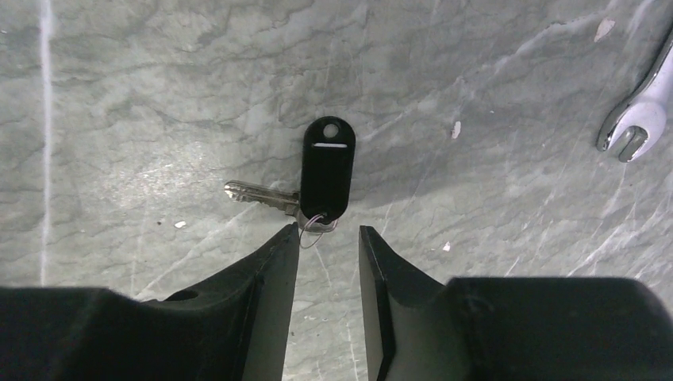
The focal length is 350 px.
If the black tag located at (x=328, y=166) stays put, which way does the silver wrench located at (x=639, y=120) go to reach it, right or left? -> left
Can you tell me whether moving the gripper 40 millimeters forward would leave its fingertips short of the black tag located at (x=328, y=166)? -> no
fingertips past the silver wrench located at (x=639, y=120) after moving the gripper 30 millimeters forward? -> no
